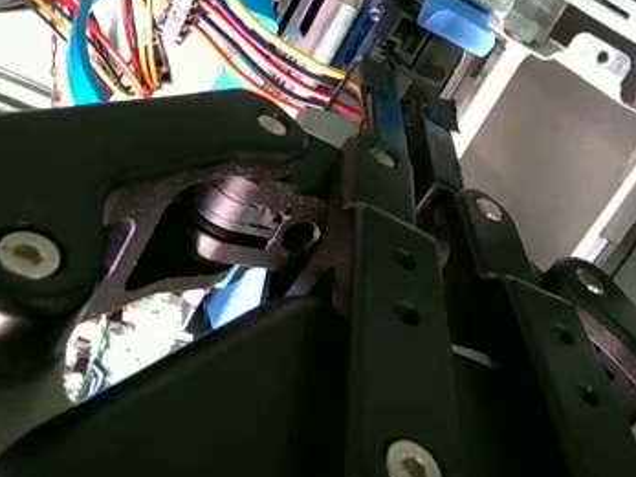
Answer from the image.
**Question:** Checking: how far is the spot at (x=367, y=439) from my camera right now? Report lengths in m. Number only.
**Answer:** 0.067

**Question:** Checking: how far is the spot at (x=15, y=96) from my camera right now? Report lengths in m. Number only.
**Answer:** 0.303

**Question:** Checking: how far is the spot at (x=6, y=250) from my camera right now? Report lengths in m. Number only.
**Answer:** 0.069

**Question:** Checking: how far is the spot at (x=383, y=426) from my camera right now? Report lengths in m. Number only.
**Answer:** 0.070

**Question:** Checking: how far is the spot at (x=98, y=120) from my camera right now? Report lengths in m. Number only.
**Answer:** 0.091

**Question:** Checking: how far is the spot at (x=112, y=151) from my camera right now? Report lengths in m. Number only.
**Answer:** 0.087

